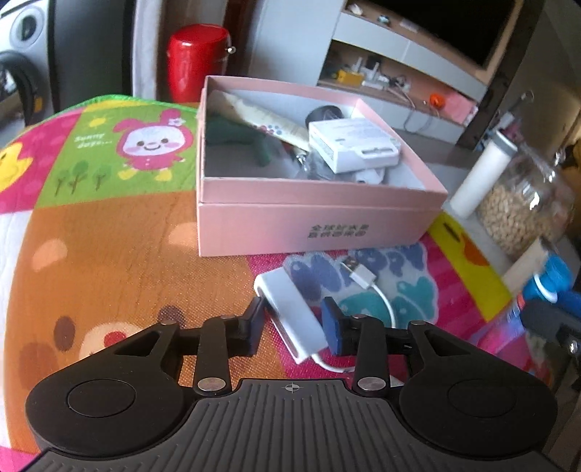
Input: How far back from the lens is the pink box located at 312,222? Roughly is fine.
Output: 7 inches
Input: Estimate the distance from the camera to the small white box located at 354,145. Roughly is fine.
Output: 9 inches
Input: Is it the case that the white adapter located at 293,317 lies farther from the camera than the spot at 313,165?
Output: nope
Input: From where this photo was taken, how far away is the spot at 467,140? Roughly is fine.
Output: 93 inches
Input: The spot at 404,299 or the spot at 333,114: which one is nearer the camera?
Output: the spot at 404,299
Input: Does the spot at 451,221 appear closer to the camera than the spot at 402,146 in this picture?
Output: nope
